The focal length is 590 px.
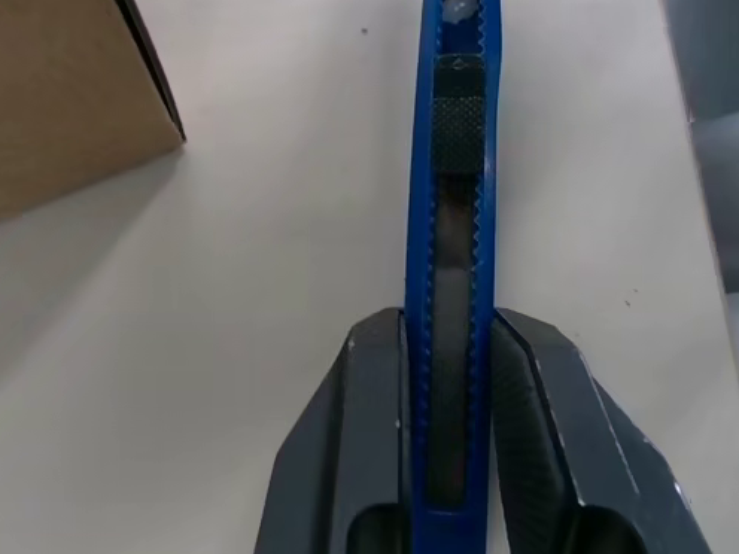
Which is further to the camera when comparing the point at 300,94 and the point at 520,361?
the point at 300,94

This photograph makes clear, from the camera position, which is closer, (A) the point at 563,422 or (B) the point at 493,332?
(A) the point at 563,422

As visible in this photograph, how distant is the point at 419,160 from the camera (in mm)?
101

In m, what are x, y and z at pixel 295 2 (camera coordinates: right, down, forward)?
(-0.015, -0.058, 0.126)

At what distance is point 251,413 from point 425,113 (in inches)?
2.34

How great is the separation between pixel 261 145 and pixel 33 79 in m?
0.040

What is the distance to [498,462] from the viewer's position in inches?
3.23

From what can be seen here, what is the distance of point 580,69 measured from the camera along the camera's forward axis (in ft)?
0.378

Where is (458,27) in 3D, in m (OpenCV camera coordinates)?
(0.017, -0.047, 0.111)

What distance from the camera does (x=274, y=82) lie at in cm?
11.9

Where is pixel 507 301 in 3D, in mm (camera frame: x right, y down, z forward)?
(24, 4, 103)

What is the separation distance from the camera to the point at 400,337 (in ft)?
0.280

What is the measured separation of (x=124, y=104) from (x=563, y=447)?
8.5 centimetres

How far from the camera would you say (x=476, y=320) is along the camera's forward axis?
93mm

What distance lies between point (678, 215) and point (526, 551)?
69mm

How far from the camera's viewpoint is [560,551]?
2.35 inches

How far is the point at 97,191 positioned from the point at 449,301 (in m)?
0.071

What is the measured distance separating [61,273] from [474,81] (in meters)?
0.083

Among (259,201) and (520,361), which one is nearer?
(520,361)

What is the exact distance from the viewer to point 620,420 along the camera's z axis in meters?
0.066

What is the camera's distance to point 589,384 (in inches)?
2.78
